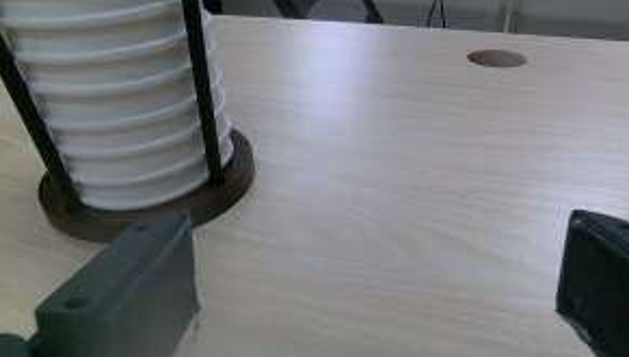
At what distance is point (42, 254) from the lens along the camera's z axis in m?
0.21

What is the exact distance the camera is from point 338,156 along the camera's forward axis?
0.27 metres

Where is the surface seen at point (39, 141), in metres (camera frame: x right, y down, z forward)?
(-0.113, -0.015, 0.199)

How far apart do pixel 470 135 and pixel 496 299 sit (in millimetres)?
138

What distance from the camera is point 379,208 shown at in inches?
8.78

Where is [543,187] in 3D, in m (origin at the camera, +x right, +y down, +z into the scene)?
(0.115, 0.004, 0.230)

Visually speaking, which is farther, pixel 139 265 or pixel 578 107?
pixel 578 107

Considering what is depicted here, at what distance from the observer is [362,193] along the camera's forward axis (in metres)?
0.23

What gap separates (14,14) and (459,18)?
153.6 cm

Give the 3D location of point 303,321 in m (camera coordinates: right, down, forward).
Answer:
(-0.004, 0.051, 0.167)

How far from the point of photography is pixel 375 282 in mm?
181

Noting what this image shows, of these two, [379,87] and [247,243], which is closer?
[247,243]

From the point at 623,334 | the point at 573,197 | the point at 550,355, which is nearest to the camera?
the point at 623,334

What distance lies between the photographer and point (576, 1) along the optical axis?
1388mm

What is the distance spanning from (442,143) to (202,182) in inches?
5.49

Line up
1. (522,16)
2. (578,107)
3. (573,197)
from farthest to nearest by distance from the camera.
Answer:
(522,16) > (578,107) > (573,197)

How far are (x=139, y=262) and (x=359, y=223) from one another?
0.470 feet

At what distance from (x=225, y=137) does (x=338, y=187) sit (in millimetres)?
61

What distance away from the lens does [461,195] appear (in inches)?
8.99

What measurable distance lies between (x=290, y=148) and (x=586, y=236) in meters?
0.21

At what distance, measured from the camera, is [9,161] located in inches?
11.25

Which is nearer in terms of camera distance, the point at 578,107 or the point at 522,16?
the point at 578,107

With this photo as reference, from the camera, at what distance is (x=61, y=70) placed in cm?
18.3
